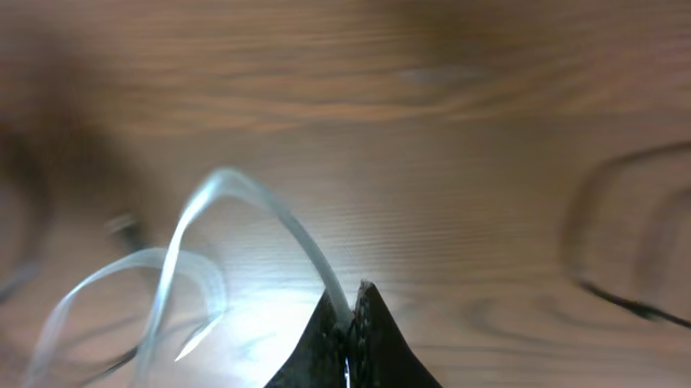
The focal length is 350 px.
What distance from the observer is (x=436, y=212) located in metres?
0.351

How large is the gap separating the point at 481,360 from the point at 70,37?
51.9 cm

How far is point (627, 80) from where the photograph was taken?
0.348 metres

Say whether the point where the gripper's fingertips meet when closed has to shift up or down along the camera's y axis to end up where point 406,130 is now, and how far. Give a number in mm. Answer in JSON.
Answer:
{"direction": "up", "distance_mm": 95}

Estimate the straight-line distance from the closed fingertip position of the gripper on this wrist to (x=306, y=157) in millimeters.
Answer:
261

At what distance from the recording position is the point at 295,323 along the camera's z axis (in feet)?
1.164

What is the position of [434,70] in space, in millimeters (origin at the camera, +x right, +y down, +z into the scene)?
(90, -119, 342)

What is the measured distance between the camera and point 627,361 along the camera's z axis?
367mm

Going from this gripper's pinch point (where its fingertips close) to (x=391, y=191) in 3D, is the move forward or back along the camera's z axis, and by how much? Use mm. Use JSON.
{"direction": "forward", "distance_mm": 254}

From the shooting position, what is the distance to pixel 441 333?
0.360m

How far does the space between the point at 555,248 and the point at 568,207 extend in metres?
0.044

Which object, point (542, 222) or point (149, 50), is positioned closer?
point (149, 50)

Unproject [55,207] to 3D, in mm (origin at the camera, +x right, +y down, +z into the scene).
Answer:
(-282, 15, 341)

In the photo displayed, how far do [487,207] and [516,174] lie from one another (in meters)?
0.044

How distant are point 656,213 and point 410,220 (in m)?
0.256

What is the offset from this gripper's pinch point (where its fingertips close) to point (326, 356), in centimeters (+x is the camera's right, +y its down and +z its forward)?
(-0.3, -0.2, -2.4)

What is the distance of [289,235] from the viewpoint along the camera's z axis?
0.349 meters

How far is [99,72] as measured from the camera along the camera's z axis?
1.095 ft

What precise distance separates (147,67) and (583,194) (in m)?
0.451

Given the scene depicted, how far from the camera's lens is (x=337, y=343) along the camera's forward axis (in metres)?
0.074

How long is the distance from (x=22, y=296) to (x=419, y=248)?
0.399 m

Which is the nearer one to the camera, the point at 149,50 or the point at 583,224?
the point at 149,50

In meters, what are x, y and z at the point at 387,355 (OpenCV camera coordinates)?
(0.008, 0.030, 0.064)

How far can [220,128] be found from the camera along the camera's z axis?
0.340m
